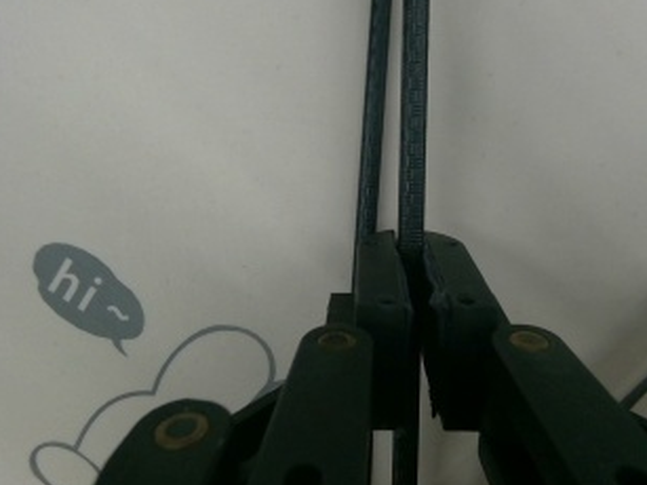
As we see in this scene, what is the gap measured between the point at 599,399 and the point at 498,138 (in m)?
0.070

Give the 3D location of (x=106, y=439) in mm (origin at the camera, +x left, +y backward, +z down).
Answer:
(58, -128, 53)

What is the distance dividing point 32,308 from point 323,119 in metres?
0.089

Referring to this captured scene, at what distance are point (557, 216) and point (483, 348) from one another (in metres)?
0.055

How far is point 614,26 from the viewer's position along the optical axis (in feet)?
0.333

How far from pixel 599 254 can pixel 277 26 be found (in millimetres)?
96

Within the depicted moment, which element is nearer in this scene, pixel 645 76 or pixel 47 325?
pixel 645 76

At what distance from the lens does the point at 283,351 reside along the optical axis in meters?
0.120

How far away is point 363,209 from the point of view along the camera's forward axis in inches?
4.45

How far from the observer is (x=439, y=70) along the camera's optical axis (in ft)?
0.351

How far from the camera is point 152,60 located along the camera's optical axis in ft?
0.372

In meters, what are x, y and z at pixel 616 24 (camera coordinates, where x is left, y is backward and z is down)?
(-0.069, -0.101, -0.052)

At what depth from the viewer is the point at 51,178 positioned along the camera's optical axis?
12.0 cm

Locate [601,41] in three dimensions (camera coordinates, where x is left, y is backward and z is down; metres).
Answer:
(-0.066, -0.102, -0.048)

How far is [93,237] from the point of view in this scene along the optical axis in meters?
0.121

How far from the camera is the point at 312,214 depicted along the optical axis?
11.5 centimetres

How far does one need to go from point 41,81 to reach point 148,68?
2.6 cm

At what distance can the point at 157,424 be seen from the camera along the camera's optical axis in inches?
2.30

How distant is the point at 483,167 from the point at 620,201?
0.035 m

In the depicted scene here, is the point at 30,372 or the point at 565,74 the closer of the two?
the point at 565,74
